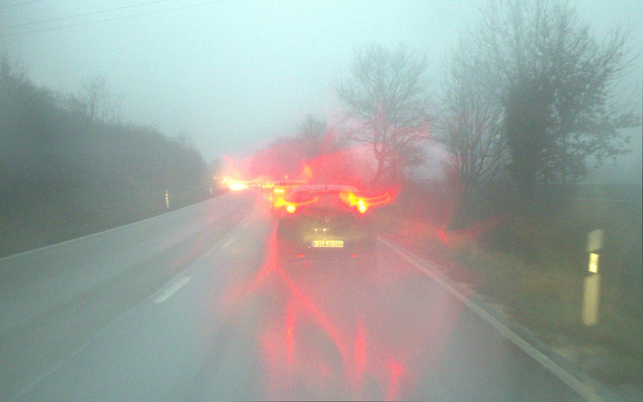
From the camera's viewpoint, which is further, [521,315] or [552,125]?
[552,125]

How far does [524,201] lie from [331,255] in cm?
2063

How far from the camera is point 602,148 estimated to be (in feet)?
110

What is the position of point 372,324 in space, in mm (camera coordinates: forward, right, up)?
(17752, 824, -1955)

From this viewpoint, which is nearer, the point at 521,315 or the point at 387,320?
the point at 521,315

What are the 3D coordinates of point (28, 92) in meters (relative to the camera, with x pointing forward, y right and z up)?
(45.26, -11.46, 4.07)

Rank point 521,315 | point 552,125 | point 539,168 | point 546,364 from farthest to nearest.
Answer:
point 539,168
point 552,125
point 521,315
point 546,364

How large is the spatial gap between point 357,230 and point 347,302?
111 centimetres

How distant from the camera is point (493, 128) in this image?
47.9 m

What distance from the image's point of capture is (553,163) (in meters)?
34.1

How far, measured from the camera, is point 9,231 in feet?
112

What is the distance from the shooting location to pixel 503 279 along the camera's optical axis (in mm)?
17463

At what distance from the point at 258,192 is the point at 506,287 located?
1206 inches

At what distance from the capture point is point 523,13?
37508 mm

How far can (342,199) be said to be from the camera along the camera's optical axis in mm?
17956

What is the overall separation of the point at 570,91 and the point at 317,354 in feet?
61.1

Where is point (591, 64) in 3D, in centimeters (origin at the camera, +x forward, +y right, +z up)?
(3373, 801, 387)

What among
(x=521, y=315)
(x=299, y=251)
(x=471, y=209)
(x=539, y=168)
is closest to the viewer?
(x=521, y=315)

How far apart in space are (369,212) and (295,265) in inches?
55.6

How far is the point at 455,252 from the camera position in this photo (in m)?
23.7

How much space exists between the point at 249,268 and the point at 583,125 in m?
18.5

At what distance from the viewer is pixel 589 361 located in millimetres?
10076
